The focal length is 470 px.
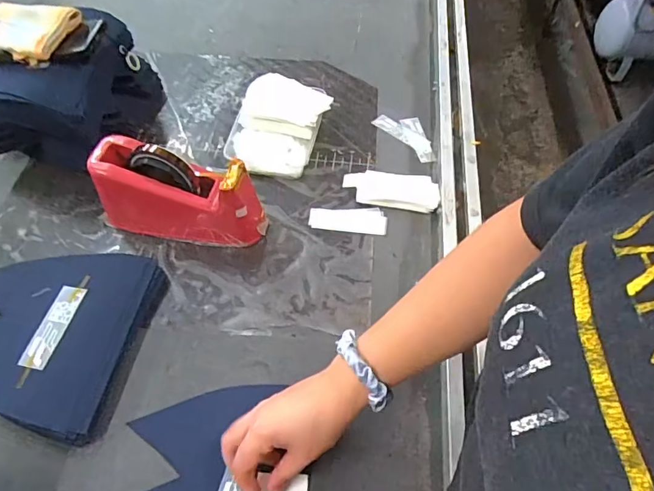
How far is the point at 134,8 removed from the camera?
0.887 metres

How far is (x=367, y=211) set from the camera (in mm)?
641

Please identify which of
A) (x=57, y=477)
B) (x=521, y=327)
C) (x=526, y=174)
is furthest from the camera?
(x=526, y=174)

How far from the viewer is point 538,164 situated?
1825mm

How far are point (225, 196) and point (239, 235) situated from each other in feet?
0.202

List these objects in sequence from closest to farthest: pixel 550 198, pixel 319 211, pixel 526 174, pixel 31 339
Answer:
1. pixel 550 198
2. pixel 31 339
3. pixel 319 211
4. pixel 526 174

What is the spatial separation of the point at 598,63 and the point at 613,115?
1.060 ft

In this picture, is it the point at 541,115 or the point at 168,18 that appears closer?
the point at 168,18

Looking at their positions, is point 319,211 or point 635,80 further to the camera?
point 635,80

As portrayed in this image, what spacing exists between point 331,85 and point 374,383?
54.3cm

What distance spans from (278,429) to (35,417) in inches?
9.84

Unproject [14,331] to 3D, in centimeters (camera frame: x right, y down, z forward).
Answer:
(-34.0, 9.3, 51.4)

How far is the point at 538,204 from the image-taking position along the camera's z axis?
1.143 feet

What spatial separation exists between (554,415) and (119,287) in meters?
0.488

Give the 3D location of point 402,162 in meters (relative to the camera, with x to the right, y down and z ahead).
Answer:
(0.112, -0.123, 0.696)

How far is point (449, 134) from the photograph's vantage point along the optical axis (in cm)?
73.1

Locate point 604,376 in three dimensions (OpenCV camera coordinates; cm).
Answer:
(10.6, 5.0, 18.0)

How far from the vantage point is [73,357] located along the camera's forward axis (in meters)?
0.500

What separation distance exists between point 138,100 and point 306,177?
278 mm

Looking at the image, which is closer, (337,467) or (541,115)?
(337,467)

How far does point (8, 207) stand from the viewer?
2.081ft

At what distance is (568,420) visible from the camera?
0.188 metres

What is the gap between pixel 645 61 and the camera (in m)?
2.019
